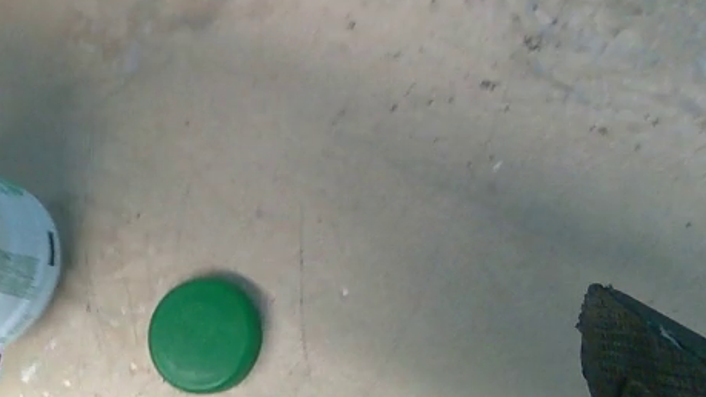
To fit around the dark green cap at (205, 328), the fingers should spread 4.0 centimetres.
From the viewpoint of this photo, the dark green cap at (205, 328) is 21.6 centimetres away.
